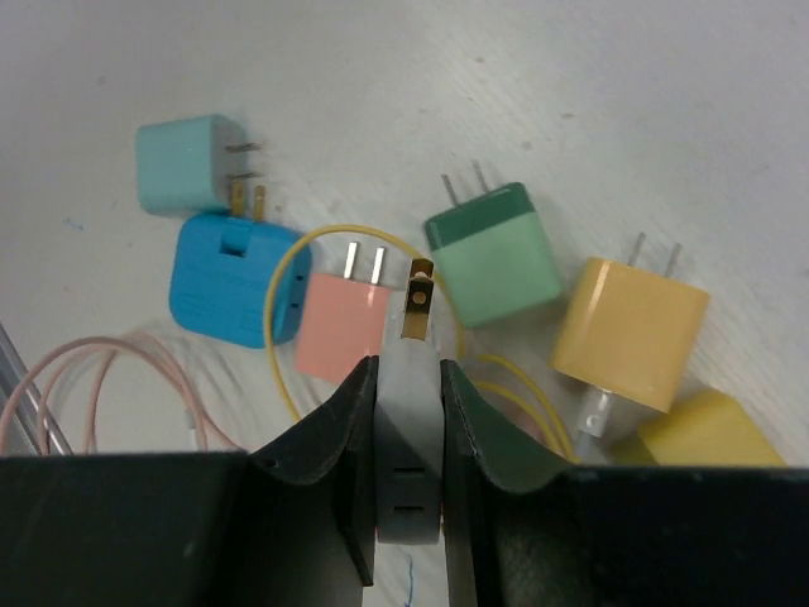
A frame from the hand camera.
Query: If the frame were rotated by two half-turns, where would the plug near x=190, y=158 sit relative to the yellow charger near x=633, y=321, right or left?
Result: Left
Query: The yellow charger near x=633, y=321 lands on which side, right or left, if the image is flipped top-to-bottom?
Result: Right
Query: Which side of the frame, left or right, would you cut away to lose the pink charger near x=341, y=329 while keeping the plug near x=190, y=158?
Result: Right
